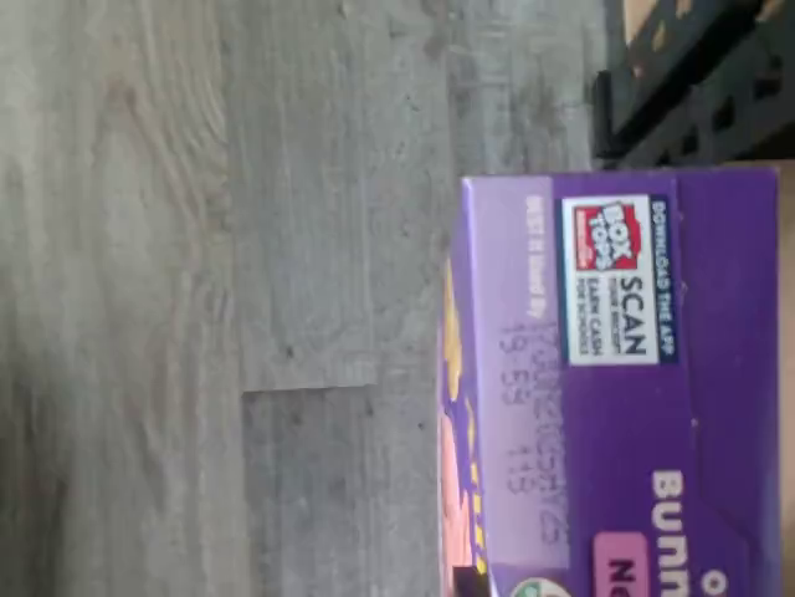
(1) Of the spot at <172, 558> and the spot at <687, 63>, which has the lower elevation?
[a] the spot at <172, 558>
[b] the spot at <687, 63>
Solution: a
